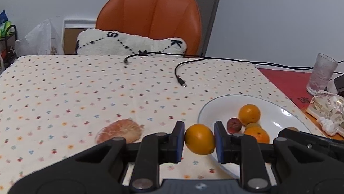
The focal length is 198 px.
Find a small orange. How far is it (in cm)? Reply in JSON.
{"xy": [199, 138], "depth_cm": 14.0}
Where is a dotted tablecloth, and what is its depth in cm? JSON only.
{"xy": [70, 93], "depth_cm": 30.9}
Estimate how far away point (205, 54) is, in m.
2.001
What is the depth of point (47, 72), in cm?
33.9
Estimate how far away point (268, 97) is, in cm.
47.2
